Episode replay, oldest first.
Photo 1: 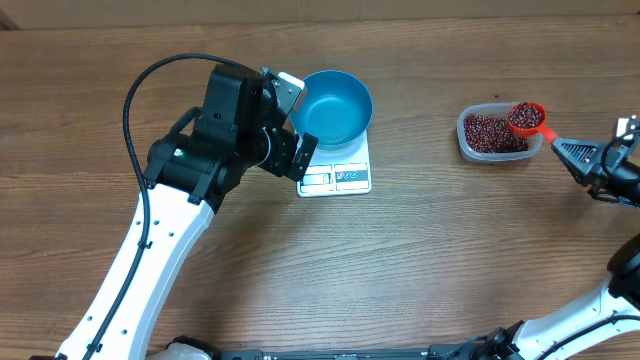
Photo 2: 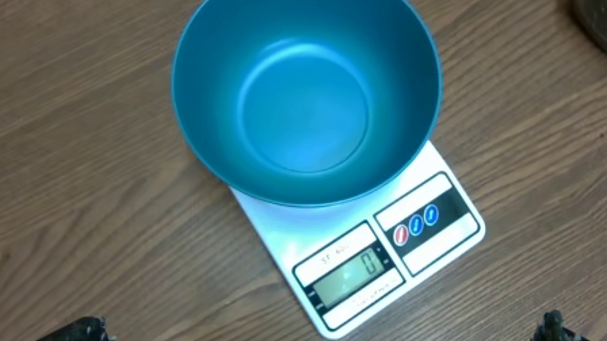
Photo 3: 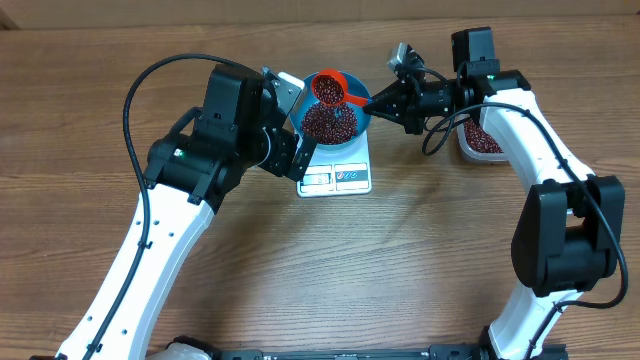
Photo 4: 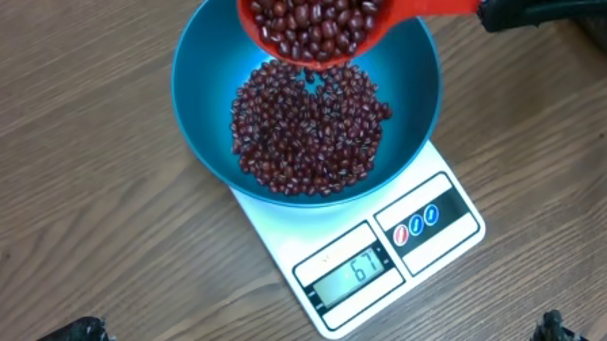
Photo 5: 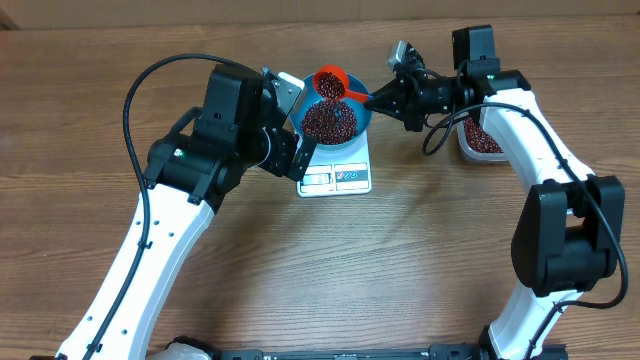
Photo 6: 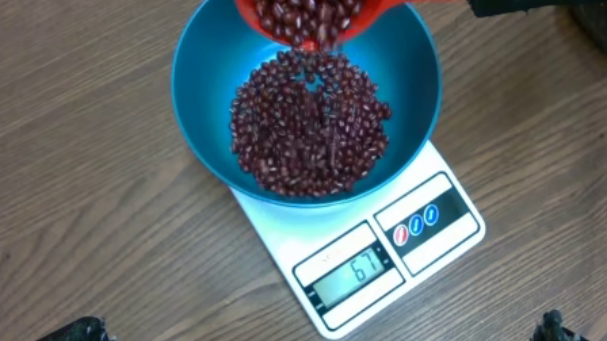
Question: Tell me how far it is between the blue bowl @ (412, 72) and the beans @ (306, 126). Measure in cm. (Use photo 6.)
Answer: About 8.3 centimetres apart.

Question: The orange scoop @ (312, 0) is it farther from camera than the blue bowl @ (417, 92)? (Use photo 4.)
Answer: No

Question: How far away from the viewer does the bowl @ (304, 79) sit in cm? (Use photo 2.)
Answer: Maybe 34.5 centimetres.

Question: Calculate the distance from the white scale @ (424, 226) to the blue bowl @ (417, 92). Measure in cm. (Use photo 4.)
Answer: approx 10.2 centimetres

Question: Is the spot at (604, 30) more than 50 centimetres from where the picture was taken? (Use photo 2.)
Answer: No

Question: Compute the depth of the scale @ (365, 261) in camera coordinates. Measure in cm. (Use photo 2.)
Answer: That's 32.4 centimetres.

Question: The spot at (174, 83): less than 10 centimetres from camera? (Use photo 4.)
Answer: No

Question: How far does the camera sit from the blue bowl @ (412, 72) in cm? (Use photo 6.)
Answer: The depth is 30.4 centimetres.

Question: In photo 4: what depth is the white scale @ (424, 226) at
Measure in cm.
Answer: Looks like 33.2 centimetres.

